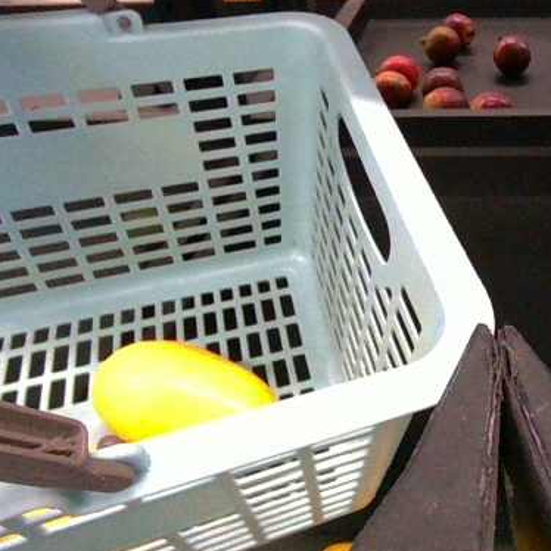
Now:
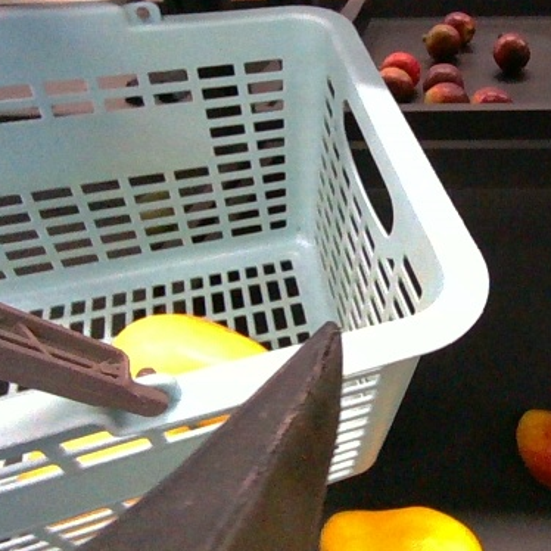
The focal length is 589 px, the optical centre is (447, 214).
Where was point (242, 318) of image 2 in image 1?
[235, 340]
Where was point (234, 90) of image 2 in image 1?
[224, 102]
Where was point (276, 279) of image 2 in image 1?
[271, 297]
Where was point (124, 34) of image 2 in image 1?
[104, 45]
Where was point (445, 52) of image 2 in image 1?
[445, 55]
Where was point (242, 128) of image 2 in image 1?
[232, 141]
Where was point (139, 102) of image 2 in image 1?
[122, 116]
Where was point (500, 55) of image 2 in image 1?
[500, 58]
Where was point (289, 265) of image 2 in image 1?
[284, 283]
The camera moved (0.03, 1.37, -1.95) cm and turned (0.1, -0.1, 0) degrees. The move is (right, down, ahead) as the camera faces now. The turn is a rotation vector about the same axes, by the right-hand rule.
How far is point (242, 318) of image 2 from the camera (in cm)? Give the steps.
In image 1: (235, 340)
Lens distortion: small
With the camera's turn undone = (235, 340) rotated by (-0.1, 0.1, 0) degrees = (236, 341)
Disparity in y = 341 - 318 = 23 px
Pixels from centre = 341 - 214 = 127 px
Depth = (focal length * move down - pixels from centre * move ahead) / disparity = (589 * 1.37 - 127 * (-1.95)) / 23 = (806.93 - (-247.65)) / 23 = 1054.58 / 23 = 45.9 cm
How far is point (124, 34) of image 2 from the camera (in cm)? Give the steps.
In image 1: (104, 45)
Lens distortion: small
With the camera's turn undone = (104, 45) rotated by (-0.1, 0.1, 0) degrees = (106, 46)
Disparity in x = 106 - 124 = -18 px
Pixels from centre = 106 - 447 = -341 px
Depth = (focal length * move right - pixels from centre * move ahead) / disparity = (589 * 0.03 - (-341) * (-1.95)) / (-18) = (17.67 - 664.95) / (-18) = -647.28 / (-18) = 36.0 cm
